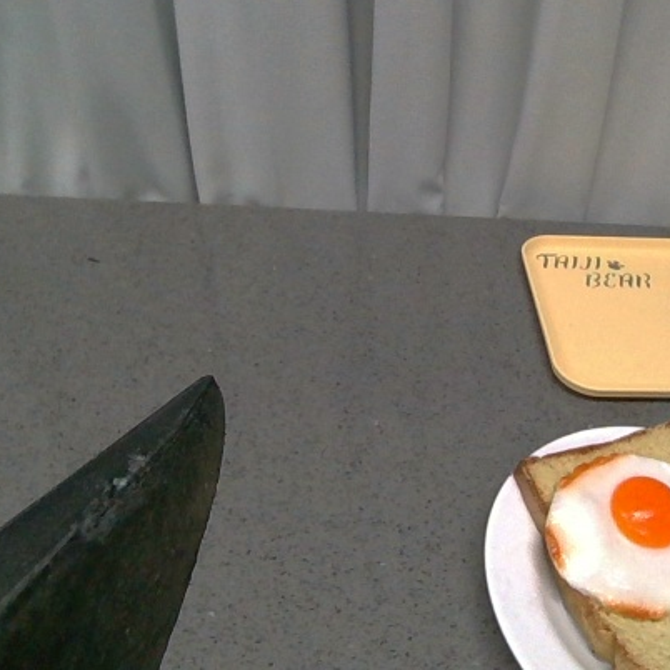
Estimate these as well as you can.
Expressed in the hand's own frame, the displacement to the plate @ (542,635) is 4.6 cm right, 24.6 cm down and 11.7 cm forward.
